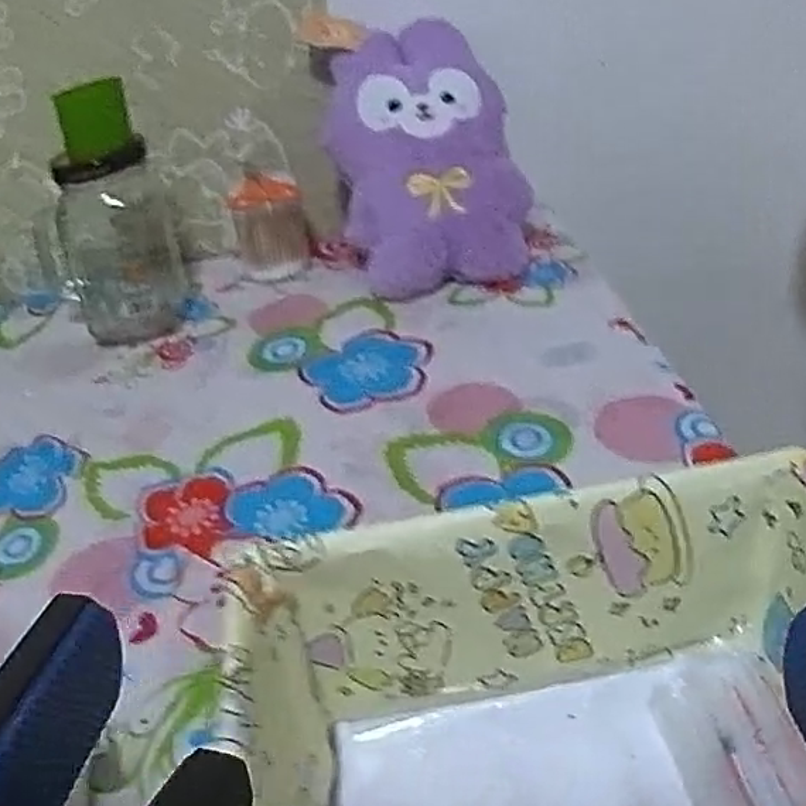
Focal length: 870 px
Does the purple plush located at [413, 126] measure wider than 20 cm?
a) No b) Yes
a)
Does moving the yellow patterned box located at [508, 727] to where the purple plush located at [413, 126] is mean moving it farther from the camera or closer to the camera?
a) farther b) closer
a)
Within the camera frame, is the yellow patterned box located at [508, 727] situated up or down from the purple plush located at [413, 126]?
a) up b) down
b)
